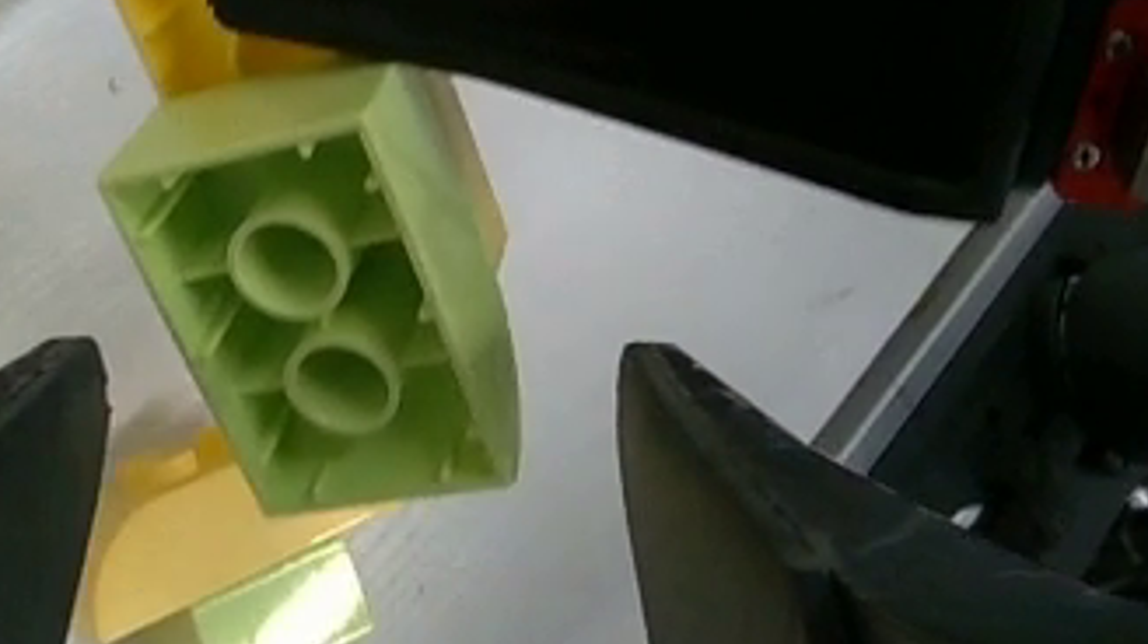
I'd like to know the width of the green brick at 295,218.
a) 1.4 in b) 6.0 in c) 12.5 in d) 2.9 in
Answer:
a
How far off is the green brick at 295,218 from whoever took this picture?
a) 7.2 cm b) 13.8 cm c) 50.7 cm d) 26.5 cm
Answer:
b
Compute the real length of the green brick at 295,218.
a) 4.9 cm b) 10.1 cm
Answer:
a
